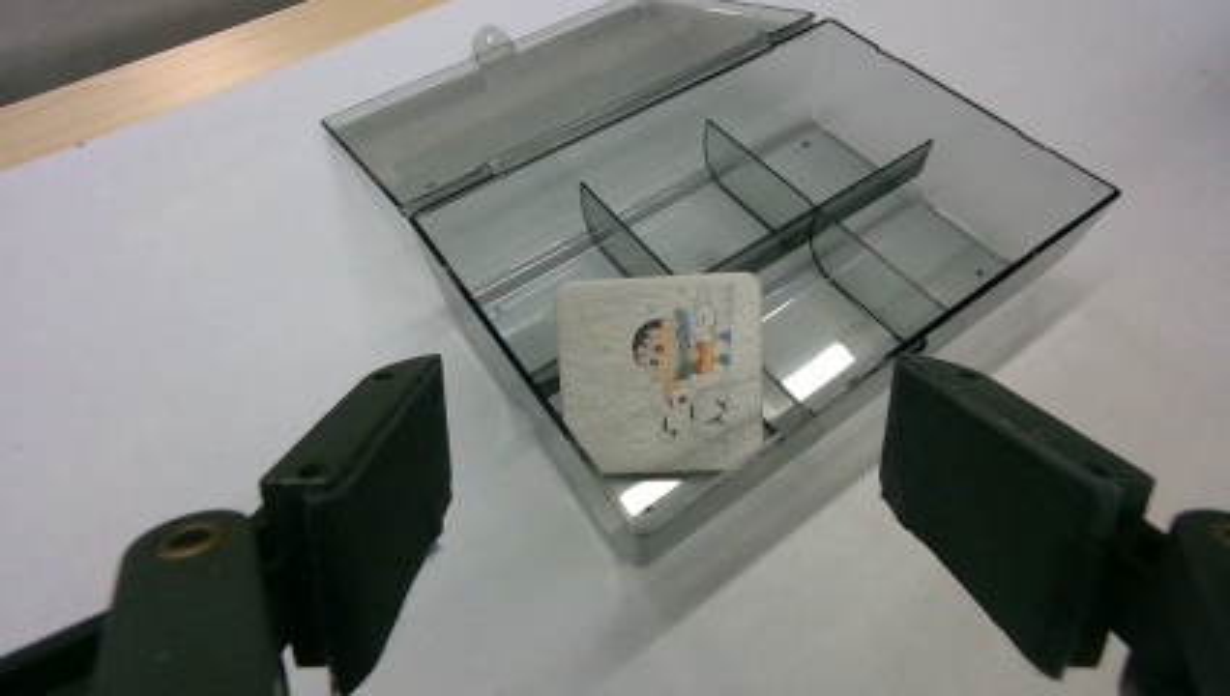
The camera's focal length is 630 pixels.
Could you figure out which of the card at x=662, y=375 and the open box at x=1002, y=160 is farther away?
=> My answer is the open box.
